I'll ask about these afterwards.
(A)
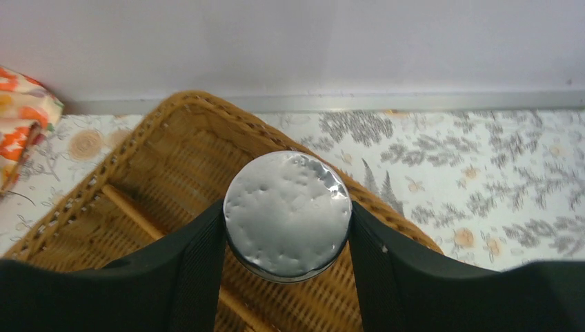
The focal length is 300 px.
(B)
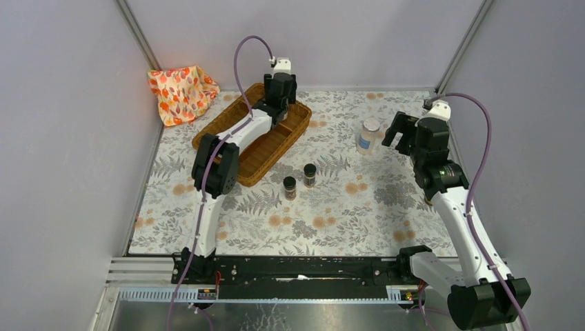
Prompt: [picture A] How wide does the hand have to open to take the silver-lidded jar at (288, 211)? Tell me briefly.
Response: Probably around 2.1 inches.

